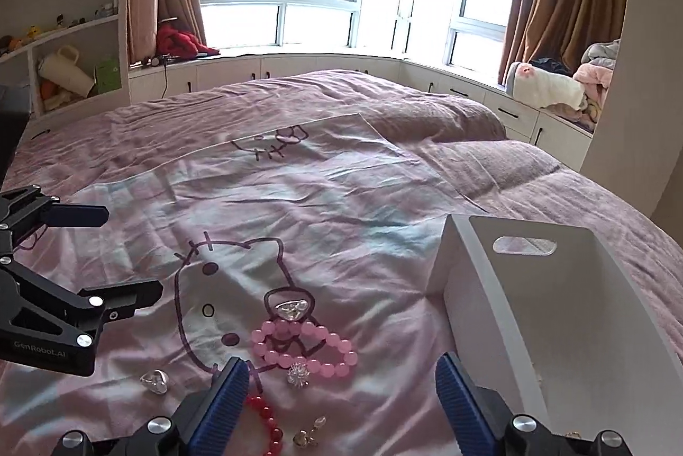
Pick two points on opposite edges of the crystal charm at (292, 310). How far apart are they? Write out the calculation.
True size ~ 2.9 cm
Edges: (274, 310), (307, 310)
Size in the image = 307 - 274 = 33 px
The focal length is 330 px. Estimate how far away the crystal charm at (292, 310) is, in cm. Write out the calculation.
Depth = focal length * true size / size in the image = 330 * 2.9 / 33 = 29.0 cm
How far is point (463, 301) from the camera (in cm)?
26.4
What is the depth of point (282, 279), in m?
0.305
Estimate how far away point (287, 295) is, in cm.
29.6
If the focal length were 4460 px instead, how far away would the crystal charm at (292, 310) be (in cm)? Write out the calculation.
Depth = focal length * true size / size in the image = 4460 * 2.9 / 33 = 391.9 cm
